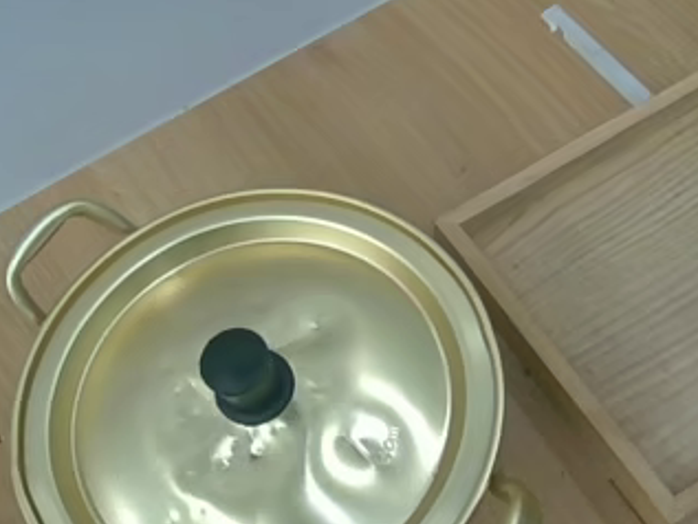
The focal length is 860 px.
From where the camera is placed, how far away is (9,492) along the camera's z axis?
366 mm

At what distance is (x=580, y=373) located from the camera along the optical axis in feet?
1.139

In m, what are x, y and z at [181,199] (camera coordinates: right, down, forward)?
(-0.083, -0.030, 0.436)

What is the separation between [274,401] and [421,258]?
7.6 cm

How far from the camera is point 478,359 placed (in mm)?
289

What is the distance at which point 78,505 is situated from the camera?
11.19 inches

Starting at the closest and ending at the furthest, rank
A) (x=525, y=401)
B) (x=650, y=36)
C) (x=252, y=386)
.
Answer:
(x=252, y=386)
(x=525, y=401)
(x=650, y=36)

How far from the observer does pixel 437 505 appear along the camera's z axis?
0.866 feet

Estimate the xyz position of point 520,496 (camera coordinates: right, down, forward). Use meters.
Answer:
(0.051, 0.069, 0.245)

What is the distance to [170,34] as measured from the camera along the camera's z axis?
0.425m

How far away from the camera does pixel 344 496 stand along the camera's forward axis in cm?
27.1

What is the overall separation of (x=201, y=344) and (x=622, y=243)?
0.190m

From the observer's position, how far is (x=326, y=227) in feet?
1.066

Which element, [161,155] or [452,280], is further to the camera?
[161,155]

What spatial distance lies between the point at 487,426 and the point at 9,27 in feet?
0.862

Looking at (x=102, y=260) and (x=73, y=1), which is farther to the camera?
(x=73, y=1)

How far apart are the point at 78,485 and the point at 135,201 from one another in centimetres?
18.4

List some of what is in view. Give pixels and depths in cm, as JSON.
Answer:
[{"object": "small black knob", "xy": [247, 373], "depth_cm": 26.7}, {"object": "lid", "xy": [324, 432], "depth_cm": 28.0}]
